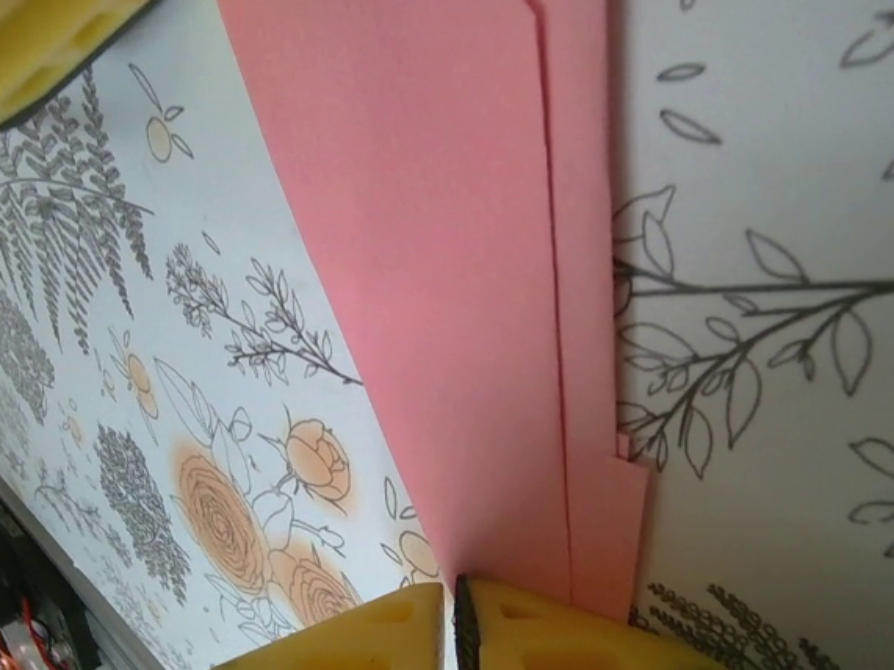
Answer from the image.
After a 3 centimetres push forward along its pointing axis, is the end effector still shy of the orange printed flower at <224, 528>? yes
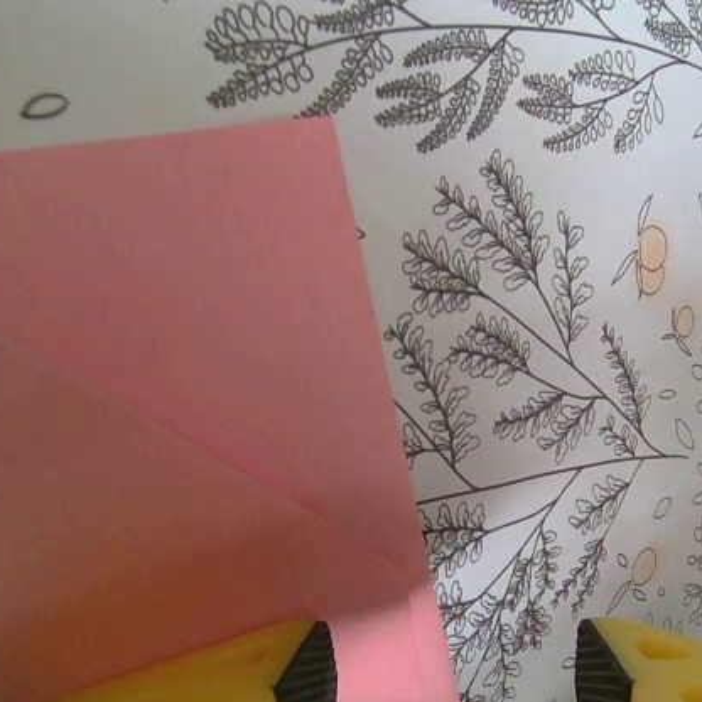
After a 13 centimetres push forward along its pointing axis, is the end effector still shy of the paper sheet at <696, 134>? no
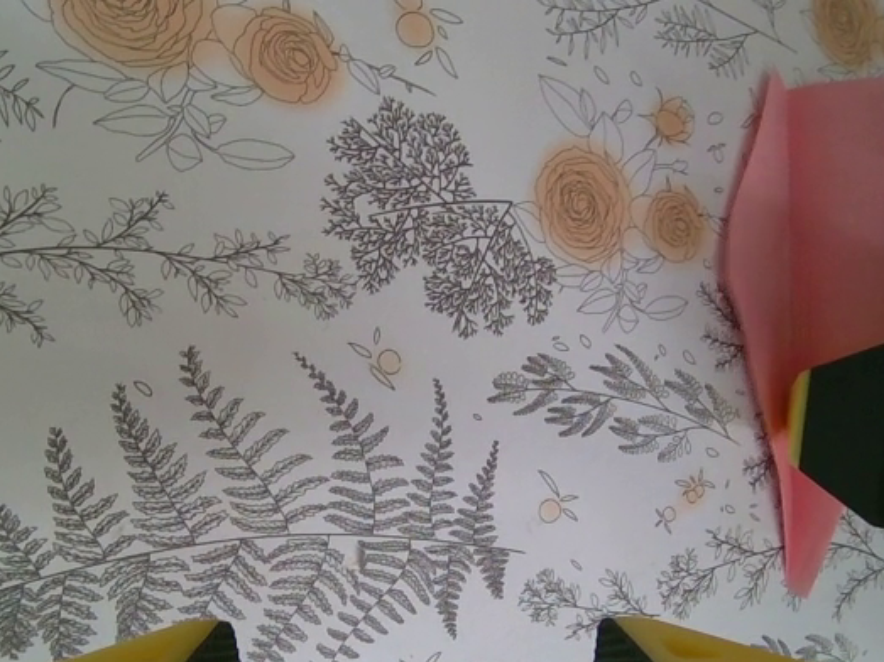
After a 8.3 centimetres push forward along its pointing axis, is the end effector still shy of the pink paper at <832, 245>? yes
